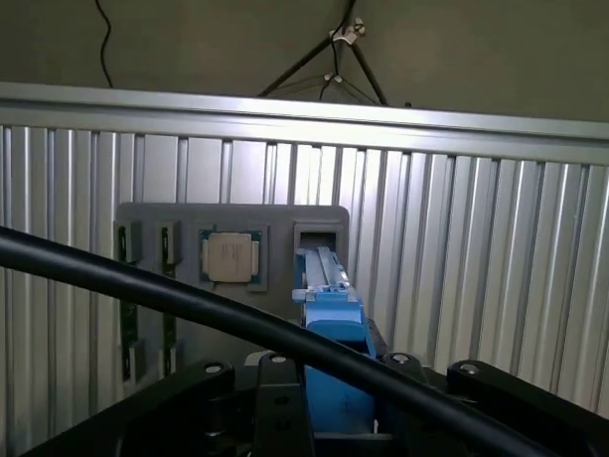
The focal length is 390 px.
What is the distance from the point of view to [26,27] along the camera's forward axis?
3.780 ft

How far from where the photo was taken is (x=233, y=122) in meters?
0.34

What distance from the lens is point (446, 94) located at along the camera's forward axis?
3.951ft

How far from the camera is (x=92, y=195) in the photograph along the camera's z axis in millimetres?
349

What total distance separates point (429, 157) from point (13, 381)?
1.448 feet

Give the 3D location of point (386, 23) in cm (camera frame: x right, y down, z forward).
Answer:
(25.2, -62.7, 119.0)

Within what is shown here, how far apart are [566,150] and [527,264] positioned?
0.354 feet

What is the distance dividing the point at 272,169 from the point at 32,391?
312 mm

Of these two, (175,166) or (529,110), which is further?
(529,110)

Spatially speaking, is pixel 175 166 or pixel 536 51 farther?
pixel 536 51

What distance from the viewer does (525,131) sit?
0.35m

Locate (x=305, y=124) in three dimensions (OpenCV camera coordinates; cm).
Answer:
(0.1, -9.2, 34.6)

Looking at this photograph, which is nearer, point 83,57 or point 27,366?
point 27,366

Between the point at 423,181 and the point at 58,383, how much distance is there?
1.278 ft

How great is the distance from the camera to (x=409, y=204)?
35.1cm

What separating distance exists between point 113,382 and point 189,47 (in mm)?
1063

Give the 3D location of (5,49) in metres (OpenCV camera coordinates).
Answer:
(-0.902, -0.541, 1.157)

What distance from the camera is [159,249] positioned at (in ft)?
1.07

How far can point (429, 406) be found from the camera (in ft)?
0.26

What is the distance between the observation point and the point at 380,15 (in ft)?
3.90

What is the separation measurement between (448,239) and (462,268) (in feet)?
0.10
